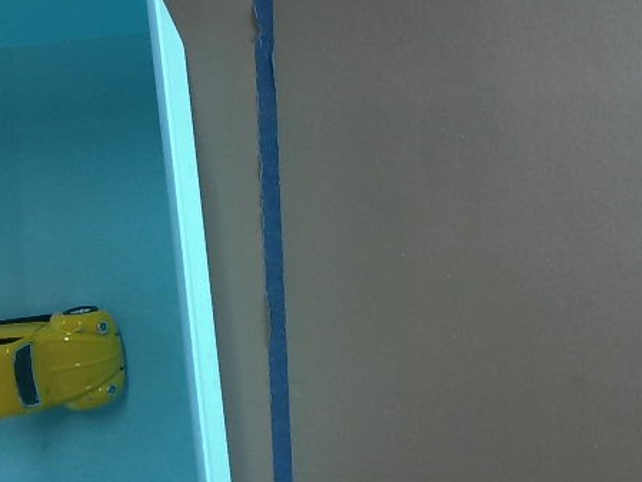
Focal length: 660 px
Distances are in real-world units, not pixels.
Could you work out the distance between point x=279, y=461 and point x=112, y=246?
About 0.146 m
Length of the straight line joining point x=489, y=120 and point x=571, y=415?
About 0.165 m
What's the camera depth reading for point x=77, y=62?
About 0.337 m
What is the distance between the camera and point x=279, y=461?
About 0.363 m
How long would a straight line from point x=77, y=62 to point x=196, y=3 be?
About 0.068 m
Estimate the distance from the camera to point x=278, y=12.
About 0.339 m
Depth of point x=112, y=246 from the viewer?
About 0.347 m
